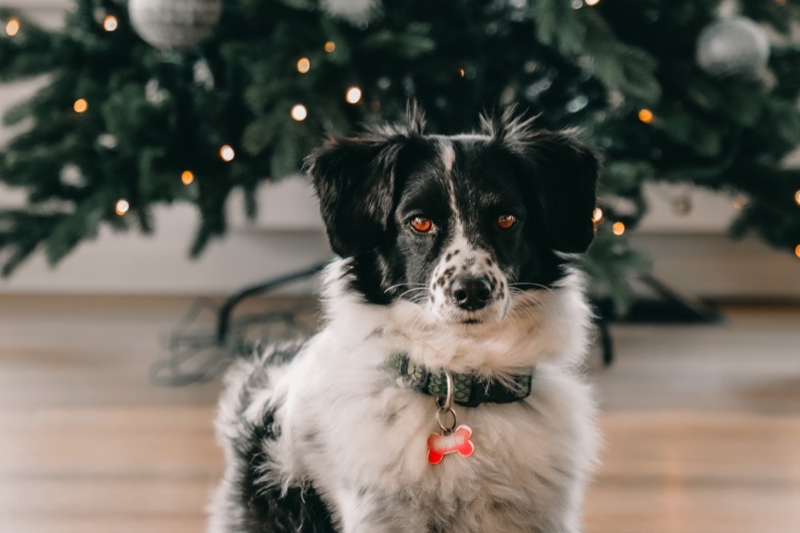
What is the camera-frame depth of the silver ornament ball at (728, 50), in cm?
291.4
